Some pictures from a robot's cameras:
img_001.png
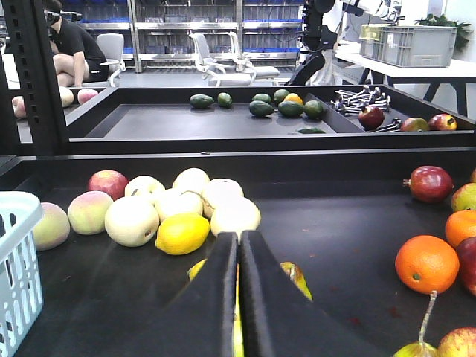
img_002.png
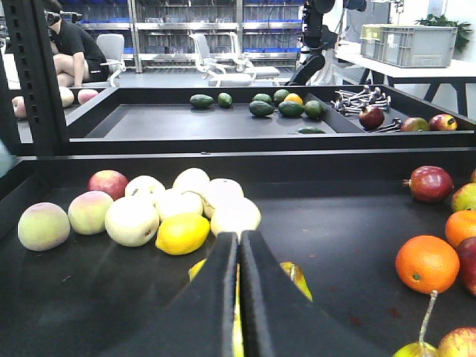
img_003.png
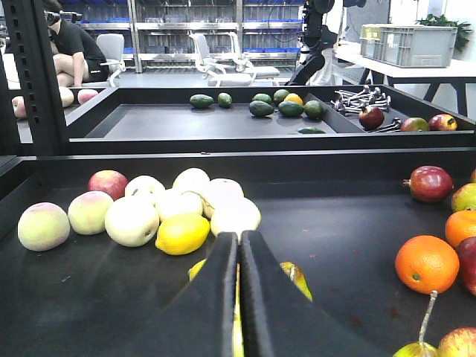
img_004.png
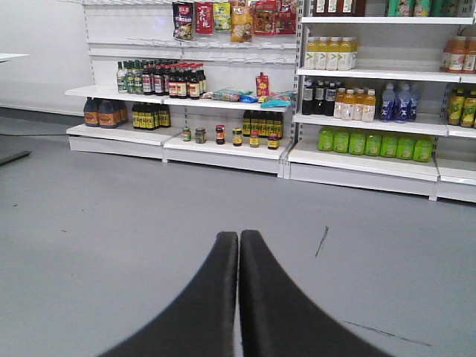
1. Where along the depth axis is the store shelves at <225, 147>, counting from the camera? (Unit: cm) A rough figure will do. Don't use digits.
two hundred fifty-nine centimetres
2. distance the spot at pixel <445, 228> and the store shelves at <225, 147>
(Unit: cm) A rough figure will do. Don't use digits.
one hundred forty-one centimetres
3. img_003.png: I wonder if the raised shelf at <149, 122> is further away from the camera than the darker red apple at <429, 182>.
yep
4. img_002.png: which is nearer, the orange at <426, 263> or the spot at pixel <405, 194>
the orange at <426, 263>
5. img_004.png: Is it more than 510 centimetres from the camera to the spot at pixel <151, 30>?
nope
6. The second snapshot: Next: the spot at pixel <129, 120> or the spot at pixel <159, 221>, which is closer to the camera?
the spot at pixel <159, 221>
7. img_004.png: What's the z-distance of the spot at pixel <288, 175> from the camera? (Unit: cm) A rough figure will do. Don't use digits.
two hundred forty-four centimetres
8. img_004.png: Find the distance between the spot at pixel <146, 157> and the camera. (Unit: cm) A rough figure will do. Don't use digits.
two hundred eighty-one centimetres
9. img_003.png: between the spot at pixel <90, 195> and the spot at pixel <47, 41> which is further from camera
the spot at pixel <47, 41>
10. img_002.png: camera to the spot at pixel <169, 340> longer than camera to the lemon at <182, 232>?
nope
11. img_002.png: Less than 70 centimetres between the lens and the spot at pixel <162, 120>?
nope
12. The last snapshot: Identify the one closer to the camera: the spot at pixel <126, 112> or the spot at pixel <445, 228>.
the spot at pixel <445, 228>
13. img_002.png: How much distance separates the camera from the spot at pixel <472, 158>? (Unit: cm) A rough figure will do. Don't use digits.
eighty-five centimetres
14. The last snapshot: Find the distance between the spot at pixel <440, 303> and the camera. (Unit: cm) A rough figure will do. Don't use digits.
one hundred thirty-nine centimetres
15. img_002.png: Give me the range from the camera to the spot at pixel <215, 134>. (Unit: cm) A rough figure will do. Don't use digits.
one hundred eighteen centimetres
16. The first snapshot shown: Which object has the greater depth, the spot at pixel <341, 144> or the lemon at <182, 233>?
the spot at pixel <341, 144>
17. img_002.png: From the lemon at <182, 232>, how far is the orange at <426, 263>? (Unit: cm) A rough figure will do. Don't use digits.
thirty-five centimetres
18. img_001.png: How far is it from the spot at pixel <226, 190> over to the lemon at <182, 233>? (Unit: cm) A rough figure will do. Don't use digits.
thirteen centimetres
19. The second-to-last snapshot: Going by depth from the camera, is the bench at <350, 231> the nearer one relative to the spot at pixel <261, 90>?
yep
